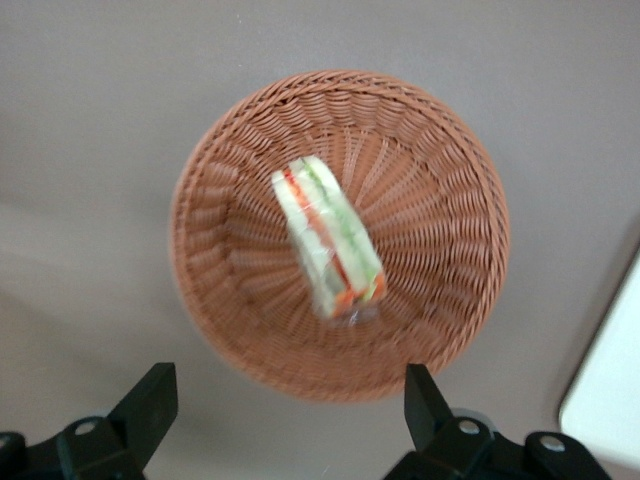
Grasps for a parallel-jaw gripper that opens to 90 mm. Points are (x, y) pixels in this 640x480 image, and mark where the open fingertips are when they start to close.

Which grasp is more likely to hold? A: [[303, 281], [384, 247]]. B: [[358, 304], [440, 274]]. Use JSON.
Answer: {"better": "A", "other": "finger_hits_object"}

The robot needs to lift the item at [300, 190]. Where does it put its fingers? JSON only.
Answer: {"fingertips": [[294, 273], [384, 233]]}

